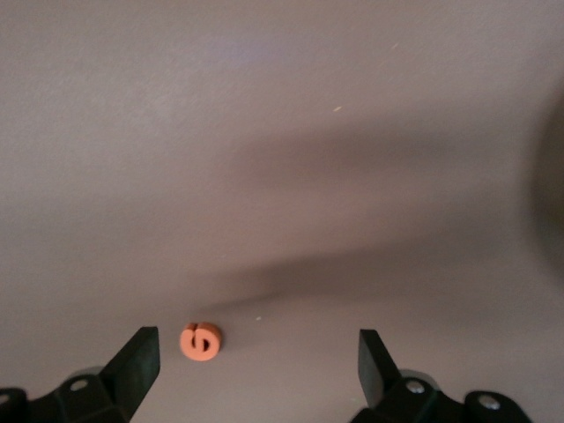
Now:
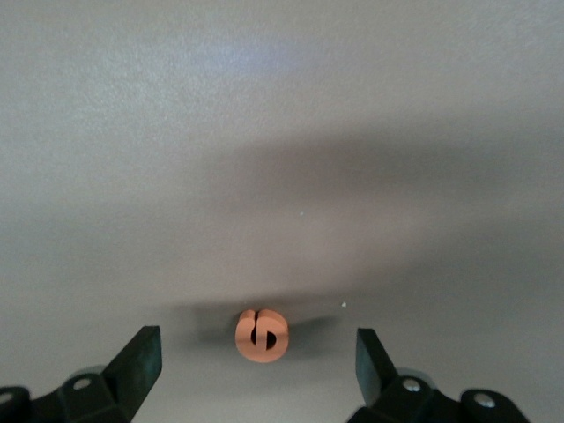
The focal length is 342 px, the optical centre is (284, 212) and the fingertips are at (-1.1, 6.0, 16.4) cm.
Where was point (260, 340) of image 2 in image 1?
[198, 345]
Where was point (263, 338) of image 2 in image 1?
[200, 344]
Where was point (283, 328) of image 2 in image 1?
[215, 336]
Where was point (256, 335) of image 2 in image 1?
[195, 341]
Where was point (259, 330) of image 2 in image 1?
[197, 338]
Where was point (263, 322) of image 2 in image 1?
[200, 333]
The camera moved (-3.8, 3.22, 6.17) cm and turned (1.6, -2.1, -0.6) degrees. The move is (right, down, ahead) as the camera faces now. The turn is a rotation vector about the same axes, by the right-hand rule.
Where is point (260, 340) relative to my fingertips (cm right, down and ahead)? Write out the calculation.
Same point in image 1: (198, 345)
Lens distortion: small
Without the rotation = (198, 345) rotated by (-1.6, 2.1, 0.6) degrees = (209, 354)
Disparity in x = 209 - 260 = -51 px
Pixels from centre = 209 - 284 = -75 px
Depth = (focal length * move right - pixels from centre * move ahead) / disparity = (342 * (-3.8) - (-75) * 6.17) / (-51) = (-1299.6 - (-462.75)) / (-51) = -836.85 / (-51) = 16.4 cm
Right of the camera = (x - centre x) * depth / focal length = (260 - 284) * 16.4 / 342 = -1.2 cm
Down from the camera = (y - centre y) * depth / focal length = (340 - 212) * 16.4 / 342 = 6.1 cm
Offset = (right, down, depth) - fingertips = (-1.2, 6.1, 16.4) - (-1.1, 6.0, 16.4) = (-0.1, 0.1, 0.0) cm
Between the fingers? yes
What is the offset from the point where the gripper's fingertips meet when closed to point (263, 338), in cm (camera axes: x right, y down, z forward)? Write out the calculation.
Same point in image 1: (200, 344)
Lens distortion: small
Without the rotation = (200, 344) rotated by (-1.6, 2.1, 0.6) degrees = (211, 353)
Disparity in x = 211 - 263 = -52 px
Pixels from centre = 211 - 284 = -73 px
Depth = (focal length * move right - pixels from centre * move ahead) / disparity = (342 * (-3.8) - (-73) * 6.17) / (-52) = (-1299.6 - (-450.41)) / (-52) = -849.19 / (-52) = 16.3 cm
Right of the camera = (x - centre x) * depth / focal length = (263 - 284) * 16.3 / 342 = -1.0 cm
Down from the camera = (y - centre y) * depth / focal length = (338 - 212) * 16.3 / 342 = 6.0 cm
Offset = (right, down, depth) - fingertips = (-1.0, 6.0, 16.3) - (-1.1, 6.0, 16.4) = (0.1, 0.0, -0.1) cm
Between the fingers? yes
